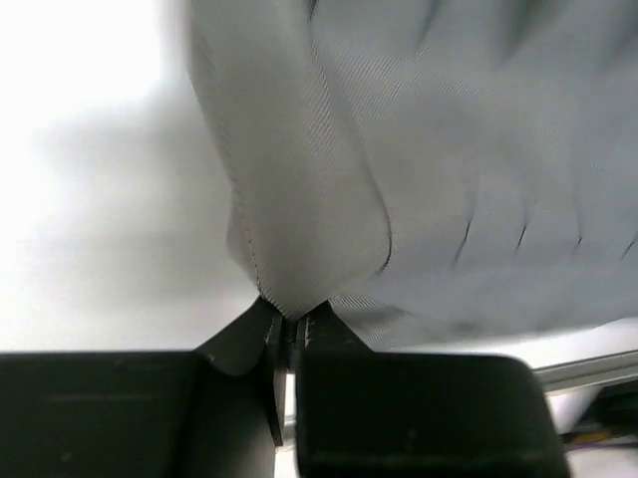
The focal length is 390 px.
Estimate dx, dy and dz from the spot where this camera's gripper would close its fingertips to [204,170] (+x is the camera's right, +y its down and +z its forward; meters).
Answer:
(-0.043, -0.050, 0.029)

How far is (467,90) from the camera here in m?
0.174

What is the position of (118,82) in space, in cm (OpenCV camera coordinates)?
(-7.6, -6.3, 15.2)

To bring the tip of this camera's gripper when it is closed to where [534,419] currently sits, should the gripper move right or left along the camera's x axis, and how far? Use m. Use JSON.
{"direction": "right", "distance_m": 0.023}

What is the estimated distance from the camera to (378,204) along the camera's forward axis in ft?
0.622

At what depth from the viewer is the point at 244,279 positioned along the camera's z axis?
21.4cm

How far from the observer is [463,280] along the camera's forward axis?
0.243m

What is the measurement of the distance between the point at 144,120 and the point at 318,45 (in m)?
0.077

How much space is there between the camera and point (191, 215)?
18.7cm

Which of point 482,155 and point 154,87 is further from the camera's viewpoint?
point 482,155

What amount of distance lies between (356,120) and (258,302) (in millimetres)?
93

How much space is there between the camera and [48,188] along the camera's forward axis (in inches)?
6.42

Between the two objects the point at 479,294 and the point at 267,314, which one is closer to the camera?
the point at 267,314

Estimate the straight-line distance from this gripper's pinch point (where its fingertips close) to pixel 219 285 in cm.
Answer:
7.6

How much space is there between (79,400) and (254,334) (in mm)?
59

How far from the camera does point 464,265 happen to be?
9.29 inches

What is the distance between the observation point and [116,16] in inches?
5.56

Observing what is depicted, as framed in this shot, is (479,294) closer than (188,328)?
No

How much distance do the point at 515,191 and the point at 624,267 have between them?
0.517 feet

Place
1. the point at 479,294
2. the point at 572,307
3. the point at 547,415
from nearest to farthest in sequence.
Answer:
the point at 547,415
the point at 479,294
the point at 572,307

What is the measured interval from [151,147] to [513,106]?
16.8 cm

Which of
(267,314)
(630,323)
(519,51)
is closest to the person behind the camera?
(267,314)

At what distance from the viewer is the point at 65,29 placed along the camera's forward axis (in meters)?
0.139

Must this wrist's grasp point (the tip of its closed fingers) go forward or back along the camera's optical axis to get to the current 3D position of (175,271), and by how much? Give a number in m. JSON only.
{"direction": "forward", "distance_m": 0.050}

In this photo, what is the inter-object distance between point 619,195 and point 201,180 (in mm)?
254

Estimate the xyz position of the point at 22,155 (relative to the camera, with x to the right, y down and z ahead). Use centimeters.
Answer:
(-11.5, -3.5, 15.4)

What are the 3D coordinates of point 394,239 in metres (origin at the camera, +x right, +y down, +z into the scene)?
(0.043, -0.002, 0.203)
